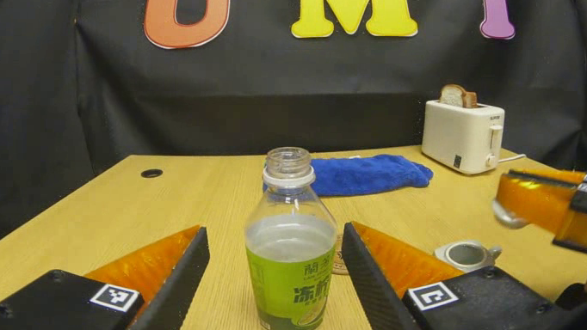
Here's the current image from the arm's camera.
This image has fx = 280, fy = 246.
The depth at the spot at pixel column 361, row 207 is 44.4 cm.
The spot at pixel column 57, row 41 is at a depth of 47.0 cm.
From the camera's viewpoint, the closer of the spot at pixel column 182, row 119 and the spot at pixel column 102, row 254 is the spot at pixel column 102, row 254.
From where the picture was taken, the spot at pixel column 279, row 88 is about 62.7 cm away.
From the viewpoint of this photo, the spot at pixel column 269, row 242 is 15.5 cm away.
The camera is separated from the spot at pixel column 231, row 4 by 55.8 cm.
